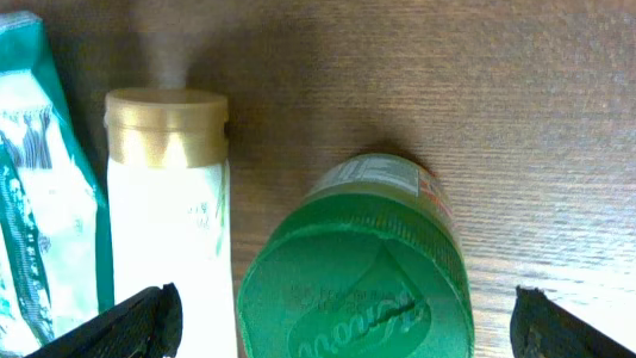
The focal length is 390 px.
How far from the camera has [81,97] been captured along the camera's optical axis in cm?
20.7

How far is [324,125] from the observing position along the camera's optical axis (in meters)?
0.179

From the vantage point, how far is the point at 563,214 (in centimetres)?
16.2

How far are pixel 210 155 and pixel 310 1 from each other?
0.258 ft

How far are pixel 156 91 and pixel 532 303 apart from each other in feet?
0.535

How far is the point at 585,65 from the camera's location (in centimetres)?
14.6

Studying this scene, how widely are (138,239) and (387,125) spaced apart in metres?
0.117

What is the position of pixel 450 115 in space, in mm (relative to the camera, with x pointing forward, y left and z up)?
(164, -57, 28)

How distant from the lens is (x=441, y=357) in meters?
0.098

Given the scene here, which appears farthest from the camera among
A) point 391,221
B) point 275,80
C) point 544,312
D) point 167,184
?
point 275,80

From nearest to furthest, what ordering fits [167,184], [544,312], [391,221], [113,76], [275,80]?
[544,312]
[391,221]
[167,184]
[275,80]
[113,76]

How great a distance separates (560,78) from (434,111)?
5.1 cm

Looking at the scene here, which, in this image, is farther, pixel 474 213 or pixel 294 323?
pixel 474 213

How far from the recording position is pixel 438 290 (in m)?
0.094

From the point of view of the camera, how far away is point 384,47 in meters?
0.163

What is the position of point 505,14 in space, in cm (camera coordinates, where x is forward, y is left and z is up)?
(14.8, -7.5, 6.5)

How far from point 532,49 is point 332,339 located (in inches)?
5.24

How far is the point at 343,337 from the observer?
0.103m

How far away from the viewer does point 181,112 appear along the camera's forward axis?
14.8cm

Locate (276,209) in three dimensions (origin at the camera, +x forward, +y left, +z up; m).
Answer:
(0.196, 0.020, -0.015)

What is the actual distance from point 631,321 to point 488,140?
0.344 ft

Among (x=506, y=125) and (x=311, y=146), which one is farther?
(x=311, y=146)

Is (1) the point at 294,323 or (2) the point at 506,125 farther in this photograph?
(2) the point at 506,125
